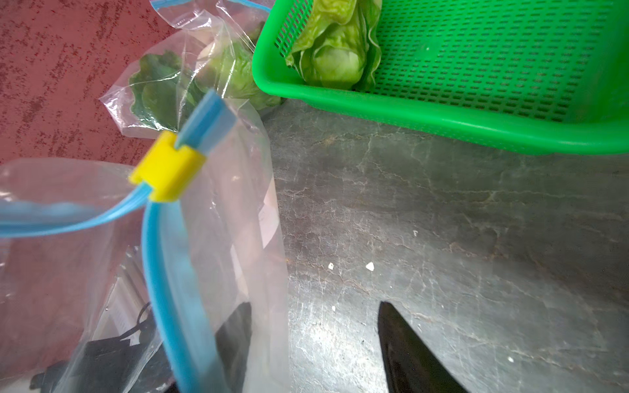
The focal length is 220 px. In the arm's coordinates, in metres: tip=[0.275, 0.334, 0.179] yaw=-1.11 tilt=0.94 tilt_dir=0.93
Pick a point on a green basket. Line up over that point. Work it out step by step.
Green basket: pixel (503, 74)
Going straight down, the gripper lands at: (395, 296)
Offset right in the picture ~ 0.130 m
Offset up in the picture ~ 0.199 m
Picture right, in the arm's axes = (cos(yaw), sin(yaw)) = (cos(-1.11), sin(-1.11)) = (0.445, -0.896)
Picture up, in the arm's axes = (-sin(yaw), cos(yaw)) = (0.896, 0.445)
Move = offset right * picture right + offset up * picture up = 0.130 * (0.445, -0.896) + 0.199 * (0.896, 0.445) = (0.236, -0.028) m
Goal = tip + move = (0.275, 0.334) + (0.236, -0.028) = (0.511, 0.306) m
Length of the move = sqrt(0.236**2 + (-0.028)**2) = 0.238 m
Lined up before moving (within 0.02 m)? 0.238 >= 0.02, so no
